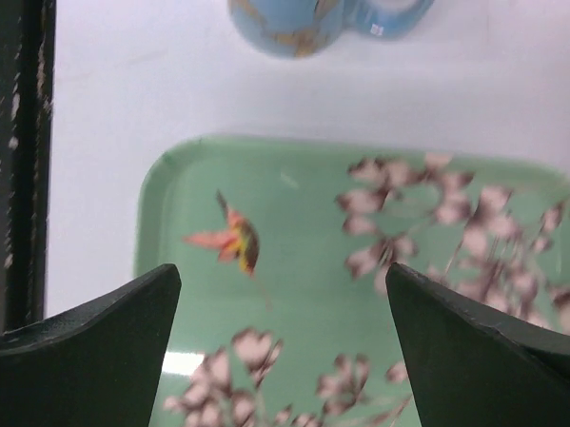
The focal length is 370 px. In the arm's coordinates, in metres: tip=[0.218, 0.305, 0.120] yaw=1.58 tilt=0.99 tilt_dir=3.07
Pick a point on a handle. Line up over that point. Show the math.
Handle: pixel (379, 21)
Spot straight below the gripper: (265, 270)
Error right in the image ≈ 0.083 m
Error up in the image ≈ 0.179 m
Image right, in the arm's axes = (cos(yaw), sin(yaw)) = (cos(1.58), sin(1.58)) = (-0.009, 1.000)
Image up, in the arm's axes = (-sin(yaw), cos(yaw)) = (-1.000, -0.009)
Move = error right × image right + error up × image up = 0.083 × (-0.009, 1.000) + 0.179 × (-1.000, -0.009) = (-0.180, 0.081) m
New position = tip + move = (0.218, 0.305) + (-0.180, 0.081) = (0.038, 0.386) m
Distance to move = √((-0.180)² + 0.081²) = 0.197 m
Lined up before the move (within 0.02 m)? 0.197 ≥ 0.02, so no
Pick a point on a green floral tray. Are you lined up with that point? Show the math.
Green floral tray: pixel (284, 233)
Spot straight below the gripper: (265, 270)
Error right in the image ≈ 0.012 m
Error up in the image ≈ 0.025 m
Image right, in the arm's axes = (cos(yaw), sin(yaw)) = (cos(1.58), sin(1.58)) = (-0.009, 1.000)
Image up, in the arm's axes = (-sin(yaw), cos(yaw)) = (-1.000, -0.009)
Move = error right × image right + error up × image up = 0.012 × (-0.009, 1.000) + 0.025 × (-1.000, -0.009) = (-0.025, 0.012) m
New position = tip + move = (0.218, 0.305) + (-0.025, 0.012) = (0.193, 0.317) m
Distance to move = √((-0.025)² + 0.012²) = 0.028 m
Lined up (within 0.02 m)? 0.028 ≥ 0.02, so no
